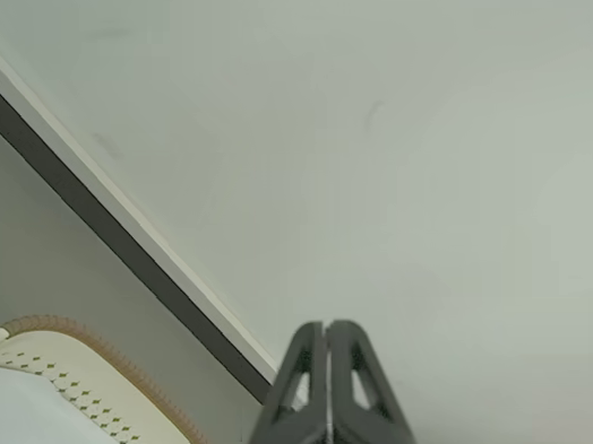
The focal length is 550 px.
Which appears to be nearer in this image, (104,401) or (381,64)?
(104,401)

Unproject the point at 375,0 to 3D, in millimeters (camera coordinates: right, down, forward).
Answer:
(72, -200, 528)

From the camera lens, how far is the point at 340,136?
595mm

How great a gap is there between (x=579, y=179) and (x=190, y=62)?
415 mm

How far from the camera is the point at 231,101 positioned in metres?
0.598

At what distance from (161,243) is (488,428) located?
0.528m

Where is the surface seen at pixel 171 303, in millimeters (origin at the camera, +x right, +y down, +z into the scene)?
(-168, 111, 747)

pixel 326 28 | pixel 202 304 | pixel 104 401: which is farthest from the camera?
pixel 202 304

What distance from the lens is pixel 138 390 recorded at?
0.467m

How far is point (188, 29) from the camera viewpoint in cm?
57.1

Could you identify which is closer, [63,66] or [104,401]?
[104,401]

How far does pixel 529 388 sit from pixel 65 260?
61.3 centimetres

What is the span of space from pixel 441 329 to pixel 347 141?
0.897 feet

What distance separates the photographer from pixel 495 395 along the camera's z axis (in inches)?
28.86

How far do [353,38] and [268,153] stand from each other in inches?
5.80

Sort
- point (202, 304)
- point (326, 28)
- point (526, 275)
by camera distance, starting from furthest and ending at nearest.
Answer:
point (202, 304), point (526, 275), point (326, 28)

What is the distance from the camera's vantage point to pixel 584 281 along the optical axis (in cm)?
62.4

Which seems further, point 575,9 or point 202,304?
point 202,304

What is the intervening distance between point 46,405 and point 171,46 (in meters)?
0.362

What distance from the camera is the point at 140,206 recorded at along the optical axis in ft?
2.243

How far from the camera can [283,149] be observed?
61.4cm

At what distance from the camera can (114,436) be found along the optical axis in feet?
1.620

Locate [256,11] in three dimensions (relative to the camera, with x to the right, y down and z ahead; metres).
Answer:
(-0.037, -0.197, 0.552)
